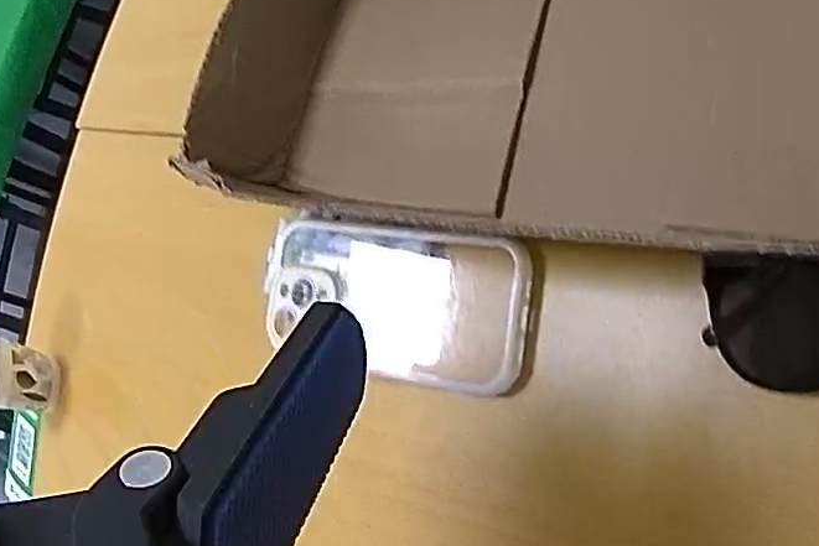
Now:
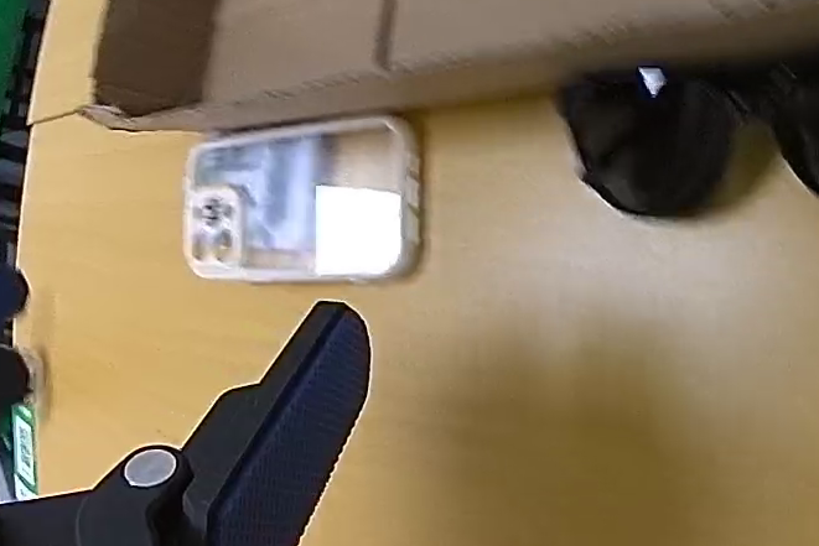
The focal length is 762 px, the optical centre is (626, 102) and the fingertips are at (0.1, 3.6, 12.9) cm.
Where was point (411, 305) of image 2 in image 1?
[503, 418]
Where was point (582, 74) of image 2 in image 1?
[723, 250]
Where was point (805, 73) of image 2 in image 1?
out of view
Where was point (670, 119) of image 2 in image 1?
[784, 294]
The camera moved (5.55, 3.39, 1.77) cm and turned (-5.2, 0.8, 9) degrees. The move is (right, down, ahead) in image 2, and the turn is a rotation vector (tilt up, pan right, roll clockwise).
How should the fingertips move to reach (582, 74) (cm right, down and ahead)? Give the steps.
Match in image 1: (723, 250)
Lens distortion: small
With the camera's turn undone = (723, 250) rotated by (5.2, -0.8, -9) degrees = (727, 164)
Disparity in x = 727 - 582 = 145 px
Pixels from centre = 727 - 626 = 101 px
Depth = (focal length * move right - pixels from centre * move ahead) / disparity = (762 * 5.55 - 101 * 1.77) / 145 = (4229.1 - 178.77) / 145 = 4050.33 / 145 = 27.9 cm
Right of the camera = (x - centre x) * depth / focal length = (582 - 626) * 27.9 / 762 = -1.6 cm
Down from the camera = (y - centre y) * depth / focal length = (74 - 102) * 27.9 / 762 = -1.0 cm
Offset = (right, down, depth) - fingertips = (-1.6, -1.0, 27.9) - (0.1, 3.6, 12.9) = (-1.7, -4.6, 15.0) cm
Would the fingertips close on that exact spot? no
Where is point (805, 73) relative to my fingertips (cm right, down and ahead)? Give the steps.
Match in image 1: out of view, so can't triangulate
Depth ≈ 24.3 cm
Right of the camera = (x - centre x) * depth / focal length = (805 - 626) * 24.3 / 762 = 5.7 cm
Down from the camera = (y - centre y) * depth / focal length = (73 - 102) * 24.3 / 762 = -0.9 cm
Offset = (right, down, depth) - fingertips = (5.7, -0.9, 24.3) - (0.1, 3.6, 12.9) = (5.6, -4.5, 11.4) cm
Would the fingertips close on that exact spot? no
